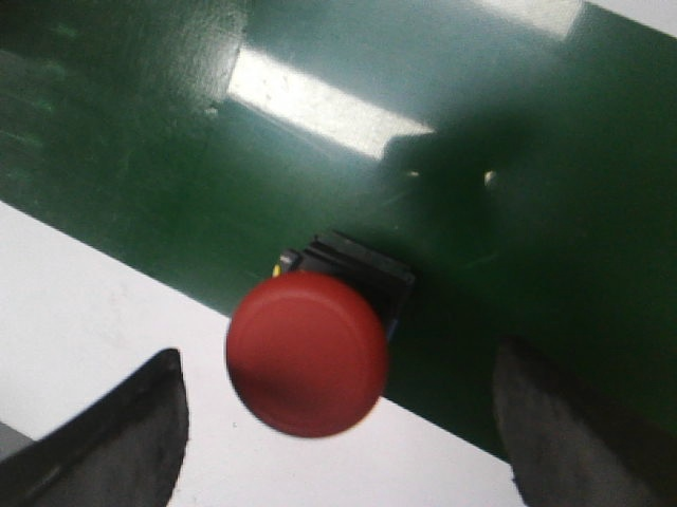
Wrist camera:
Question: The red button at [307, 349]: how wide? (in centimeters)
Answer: 3.2 centimeters

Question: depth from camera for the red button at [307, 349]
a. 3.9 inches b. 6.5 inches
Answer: a

